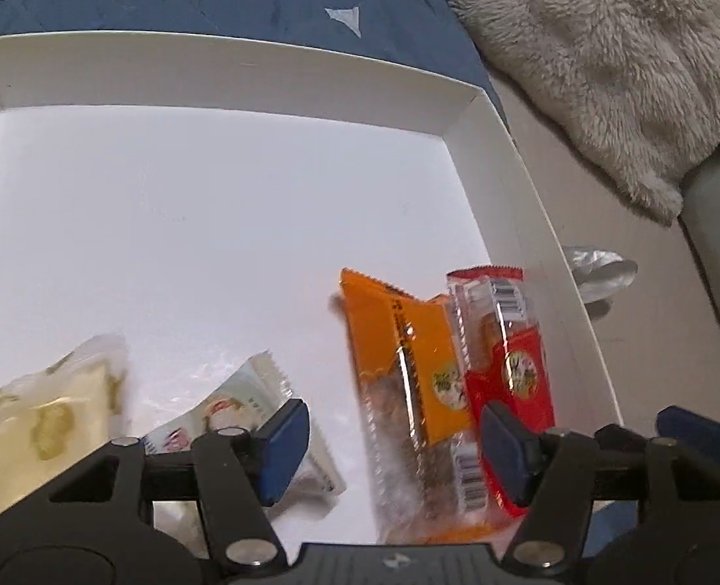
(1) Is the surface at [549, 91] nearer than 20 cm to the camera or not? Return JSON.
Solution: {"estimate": false}
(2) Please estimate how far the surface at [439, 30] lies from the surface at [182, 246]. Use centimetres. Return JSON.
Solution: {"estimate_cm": 32.5}
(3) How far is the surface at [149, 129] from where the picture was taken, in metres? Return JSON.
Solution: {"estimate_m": 0.246}
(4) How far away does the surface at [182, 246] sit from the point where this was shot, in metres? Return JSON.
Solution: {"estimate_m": 0.224}
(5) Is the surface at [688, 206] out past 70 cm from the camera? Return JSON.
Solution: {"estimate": false}
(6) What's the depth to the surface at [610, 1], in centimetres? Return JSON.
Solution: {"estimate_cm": 33.9}
